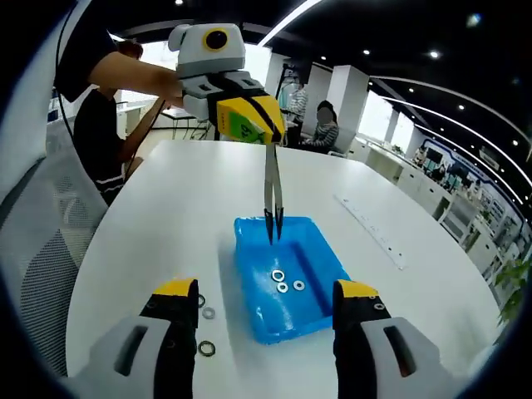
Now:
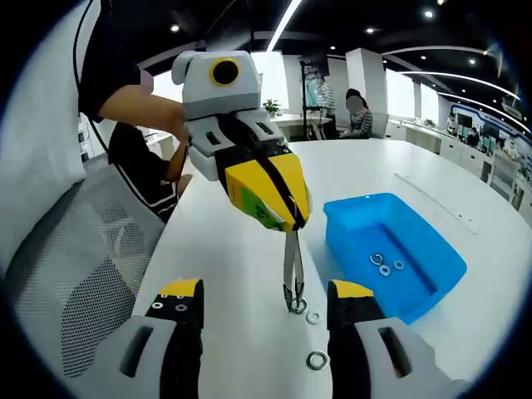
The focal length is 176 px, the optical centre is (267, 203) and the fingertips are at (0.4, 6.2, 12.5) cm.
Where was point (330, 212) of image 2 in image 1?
[240, 227]
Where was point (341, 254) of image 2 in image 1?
[241, 266]
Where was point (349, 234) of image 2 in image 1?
[255, 249]
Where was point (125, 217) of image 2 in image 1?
[74, 193]
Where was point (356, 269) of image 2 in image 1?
[253, 282]
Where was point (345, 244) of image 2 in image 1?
[248, 258]
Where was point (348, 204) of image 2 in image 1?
[261, 222]
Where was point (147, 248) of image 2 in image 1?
[89, 224]
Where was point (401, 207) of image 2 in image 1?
[315, 232]
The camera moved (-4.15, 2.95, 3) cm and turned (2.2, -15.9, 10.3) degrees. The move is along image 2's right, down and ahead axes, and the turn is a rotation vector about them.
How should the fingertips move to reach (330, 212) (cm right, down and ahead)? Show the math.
Same point in image 1: (240, 227)
Lens distortion: too large to triangulate
Depth ≈ 19.5 cm
Right of the camera ≈ 7.4 cm
Down from the camera ≈ 1.1 cm
Offset = (right, down, depth) - fingertips = (7.4, 1.1, 19.5) - (0.4, 6.2, 12.5) = (7.0, -5.1, 7.0) cm
Between the fingers? no
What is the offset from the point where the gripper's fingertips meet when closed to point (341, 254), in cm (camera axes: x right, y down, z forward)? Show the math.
Same point in image 1: (241, 266)
Lens distortion: too large to triangulate
Depth ≈ 17.9 cm
Right of the camera ≈ 8.3 cm
Down from the camera ≈ 5.8 cm
Offset = (right, down, depth) - fingertips = (8.3, 5.8, 17.9) - (0.4, 6.2, 12.5) = (7.9, -0.4, 5.4) cm
Between the fingers? no
